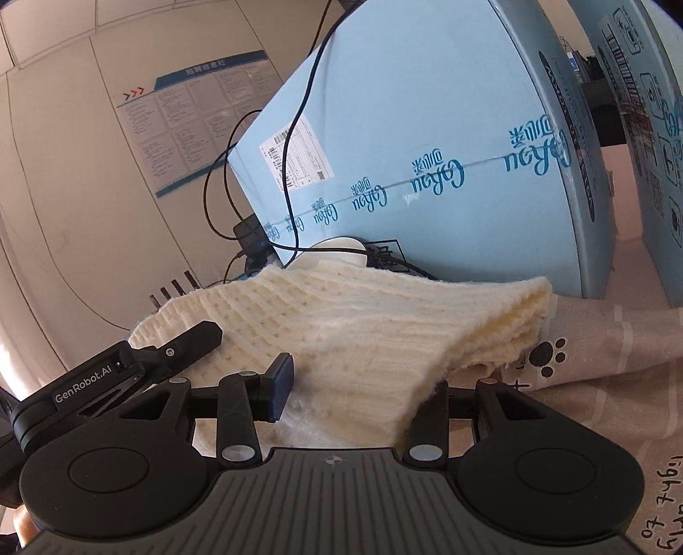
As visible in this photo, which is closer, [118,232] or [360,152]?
[360,152]

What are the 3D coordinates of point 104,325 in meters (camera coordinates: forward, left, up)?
(1.374, 1.200, -0.223)

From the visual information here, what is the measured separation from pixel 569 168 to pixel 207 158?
6.343 feet

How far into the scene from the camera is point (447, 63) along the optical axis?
0.487 ft

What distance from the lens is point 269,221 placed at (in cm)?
49.0

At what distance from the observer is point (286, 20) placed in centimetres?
197.1

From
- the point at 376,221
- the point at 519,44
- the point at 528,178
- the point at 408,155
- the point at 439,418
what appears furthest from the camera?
the point at 376,221

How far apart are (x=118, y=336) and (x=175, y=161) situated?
1.037m

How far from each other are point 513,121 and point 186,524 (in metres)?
0.210

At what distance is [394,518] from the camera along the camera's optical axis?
0.041m

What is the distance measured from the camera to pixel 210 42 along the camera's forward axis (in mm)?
1650

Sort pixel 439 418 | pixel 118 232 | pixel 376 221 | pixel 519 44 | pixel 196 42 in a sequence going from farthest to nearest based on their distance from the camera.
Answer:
pixel 196 42
pixel 118 232
pixel 376 221
pixel 519 44
pixel 439 418

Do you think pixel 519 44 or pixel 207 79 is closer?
pixel 519 44

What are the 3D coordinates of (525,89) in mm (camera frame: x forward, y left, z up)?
(123, -104, 104)

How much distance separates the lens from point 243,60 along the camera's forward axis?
5.894ft

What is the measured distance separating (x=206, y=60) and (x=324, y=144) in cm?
211.4

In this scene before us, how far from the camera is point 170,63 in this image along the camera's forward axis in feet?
4.985

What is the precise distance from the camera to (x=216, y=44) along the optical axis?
1.674 meters

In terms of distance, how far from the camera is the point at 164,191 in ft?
5.175

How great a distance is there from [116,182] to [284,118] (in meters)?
1.642

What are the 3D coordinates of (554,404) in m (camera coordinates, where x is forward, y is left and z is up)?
(0.119, -0.110, -0.059)

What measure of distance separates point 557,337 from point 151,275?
1777mm

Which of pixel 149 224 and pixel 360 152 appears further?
pixel 149 224
